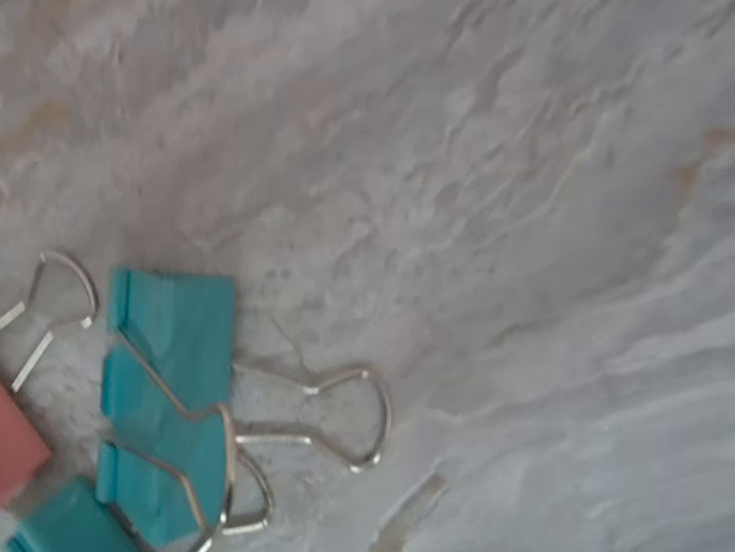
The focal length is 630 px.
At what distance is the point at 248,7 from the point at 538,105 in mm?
61

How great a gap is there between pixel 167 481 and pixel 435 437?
0.056 metres

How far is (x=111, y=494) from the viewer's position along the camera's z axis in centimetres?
13.0

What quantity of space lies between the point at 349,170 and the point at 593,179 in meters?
0.044

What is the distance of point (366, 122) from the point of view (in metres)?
0.137

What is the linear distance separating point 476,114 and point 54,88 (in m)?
0.093

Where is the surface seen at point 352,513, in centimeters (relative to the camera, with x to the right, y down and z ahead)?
(-0.4, 4.7, 13.6)

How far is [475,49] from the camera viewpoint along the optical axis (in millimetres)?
137

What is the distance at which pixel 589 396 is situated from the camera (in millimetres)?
135

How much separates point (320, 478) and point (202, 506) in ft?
0.086

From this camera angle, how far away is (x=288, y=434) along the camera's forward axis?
13.6 centimetres

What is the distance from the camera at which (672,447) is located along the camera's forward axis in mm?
135

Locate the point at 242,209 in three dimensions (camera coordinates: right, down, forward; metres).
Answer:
(-0.028, -0.014, 0.137)

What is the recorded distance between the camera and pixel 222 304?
0.425 feet

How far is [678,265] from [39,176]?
0.434ft

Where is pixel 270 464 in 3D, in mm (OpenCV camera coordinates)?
(-21, 39, 137)

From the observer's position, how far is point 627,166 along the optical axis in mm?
136

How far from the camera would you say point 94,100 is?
13.9 cm
